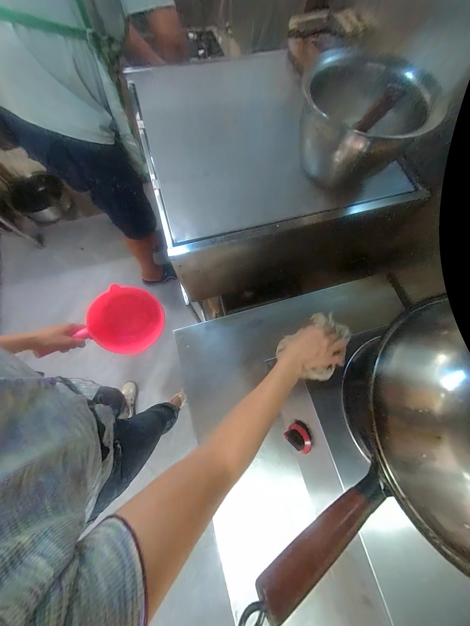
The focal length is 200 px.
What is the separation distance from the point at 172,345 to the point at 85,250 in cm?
96.2

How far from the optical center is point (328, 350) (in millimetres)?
388

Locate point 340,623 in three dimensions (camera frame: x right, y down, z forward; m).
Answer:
(0.204, 0.598, 0.384)

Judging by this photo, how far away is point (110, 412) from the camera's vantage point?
421mm

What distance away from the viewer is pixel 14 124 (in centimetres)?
58.1

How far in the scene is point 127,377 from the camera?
121.9 cm

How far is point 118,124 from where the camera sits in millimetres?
741

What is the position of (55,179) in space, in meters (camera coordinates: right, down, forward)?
(-1.173, -0.873, 1.305)

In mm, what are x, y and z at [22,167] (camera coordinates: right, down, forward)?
(-1314, -903, 1236)

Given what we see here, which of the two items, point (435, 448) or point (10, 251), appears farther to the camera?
point (10, 251)

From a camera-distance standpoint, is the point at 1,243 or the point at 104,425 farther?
the point at 1,243

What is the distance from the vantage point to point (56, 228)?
1394mm

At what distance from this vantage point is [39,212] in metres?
1.264

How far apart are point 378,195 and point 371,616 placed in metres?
0.826

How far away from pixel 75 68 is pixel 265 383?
3.141ft

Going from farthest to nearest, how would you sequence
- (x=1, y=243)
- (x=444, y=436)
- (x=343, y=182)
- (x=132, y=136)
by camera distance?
(x=1, y=243), (x=132, y=136), (x=343, y=182), (x=444, y=436)

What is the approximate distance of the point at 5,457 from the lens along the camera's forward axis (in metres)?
0.154

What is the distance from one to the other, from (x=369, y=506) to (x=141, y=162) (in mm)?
1259

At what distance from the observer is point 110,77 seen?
592mm

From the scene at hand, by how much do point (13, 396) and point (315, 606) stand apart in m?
0.670

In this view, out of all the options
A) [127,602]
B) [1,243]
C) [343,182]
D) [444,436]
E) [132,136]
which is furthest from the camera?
[1,243]

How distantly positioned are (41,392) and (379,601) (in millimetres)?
629
